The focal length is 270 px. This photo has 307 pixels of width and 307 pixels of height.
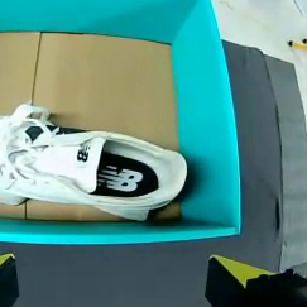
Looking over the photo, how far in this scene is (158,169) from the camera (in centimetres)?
31.4

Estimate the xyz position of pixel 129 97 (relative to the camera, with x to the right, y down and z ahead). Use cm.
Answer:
(-3.4, -8.1, 37.8)

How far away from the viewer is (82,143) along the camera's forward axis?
24.2cm

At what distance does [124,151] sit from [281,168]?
309mm

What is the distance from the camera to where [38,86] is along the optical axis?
341 mm

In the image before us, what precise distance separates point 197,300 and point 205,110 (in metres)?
0.28

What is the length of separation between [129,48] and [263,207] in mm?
340

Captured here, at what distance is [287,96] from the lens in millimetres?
491

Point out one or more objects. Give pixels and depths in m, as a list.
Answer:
- white shoe (60, 167): 0.234 m

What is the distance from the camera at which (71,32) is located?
1.202 ft

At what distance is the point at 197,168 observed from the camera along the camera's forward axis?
1.093ft

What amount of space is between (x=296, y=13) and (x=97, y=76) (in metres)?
2.29

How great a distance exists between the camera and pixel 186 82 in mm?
365

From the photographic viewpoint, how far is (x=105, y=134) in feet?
0.85

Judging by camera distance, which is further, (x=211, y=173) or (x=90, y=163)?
(x=211, y=173)

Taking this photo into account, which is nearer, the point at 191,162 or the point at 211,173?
the point at 211,173

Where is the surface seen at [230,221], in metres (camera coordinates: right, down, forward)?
(0.079, 0.067, 0.253)
